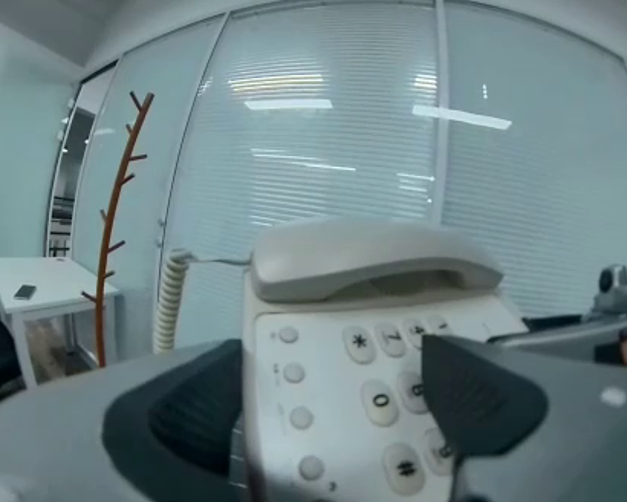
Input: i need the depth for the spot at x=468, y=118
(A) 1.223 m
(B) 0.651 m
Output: B
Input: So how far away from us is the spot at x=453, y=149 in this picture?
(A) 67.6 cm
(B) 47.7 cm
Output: A
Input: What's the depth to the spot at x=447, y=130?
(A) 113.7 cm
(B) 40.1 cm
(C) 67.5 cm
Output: C
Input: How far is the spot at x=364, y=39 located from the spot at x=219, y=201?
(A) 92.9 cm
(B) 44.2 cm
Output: A
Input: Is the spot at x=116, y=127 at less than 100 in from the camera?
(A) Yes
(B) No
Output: A
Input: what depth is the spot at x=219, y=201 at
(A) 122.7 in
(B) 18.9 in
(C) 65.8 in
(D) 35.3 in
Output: D
